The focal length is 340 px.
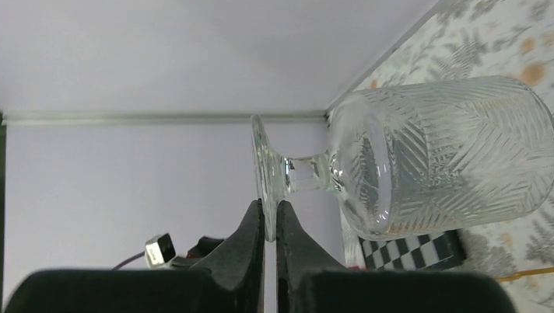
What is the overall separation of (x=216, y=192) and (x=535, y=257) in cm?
79.7

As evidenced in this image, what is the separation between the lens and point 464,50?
0.522 meters

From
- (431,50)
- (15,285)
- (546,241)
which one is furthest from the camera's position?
(15,285)

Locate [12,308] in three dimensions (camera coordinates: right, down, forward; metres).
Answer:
(-0.025, 0.015, 0.031)

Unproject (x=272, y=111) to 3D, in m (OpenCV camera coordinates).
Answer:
(-0.015, -0.143, 1.079)

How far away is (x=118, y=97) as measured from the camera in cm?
88.1

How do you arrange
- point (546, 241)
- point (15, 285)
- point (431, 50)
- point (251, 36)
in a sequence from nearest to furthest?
point (546, 241) < point (431, 50) < point (251, 36) < point (15, 285)

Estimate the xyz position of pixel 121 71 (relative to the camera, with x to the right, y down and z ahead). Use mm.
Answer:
(-346, -189, 745)

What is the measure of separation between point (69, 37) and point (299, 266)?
0.700 meters

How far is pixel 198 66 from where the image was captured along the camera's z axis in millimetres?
750

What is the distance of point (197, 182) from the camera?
3.355 ft

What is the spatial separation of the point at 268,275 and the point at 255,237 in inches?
0.73

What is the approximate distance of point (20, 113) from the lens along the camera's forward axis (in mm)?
923

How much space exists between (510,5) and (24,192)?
115.3cm

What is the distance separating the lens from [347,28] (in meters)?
0.651

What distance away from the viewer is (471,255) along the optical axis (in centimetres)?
51.4

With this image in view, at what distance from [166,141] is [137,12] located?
0.520m

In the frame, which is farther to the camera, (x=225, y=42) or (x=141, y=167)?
(x=141, y=167)

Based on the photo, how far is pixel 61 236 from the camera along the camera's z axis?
916 mm

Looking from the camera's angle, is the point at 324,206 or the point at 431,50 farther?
the point at 324,206

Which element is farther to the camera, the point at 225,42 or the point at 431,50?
the point at 225,42

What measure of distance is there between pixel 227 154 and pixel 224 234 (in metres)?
0.250

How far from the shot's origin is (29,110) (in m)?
0.908
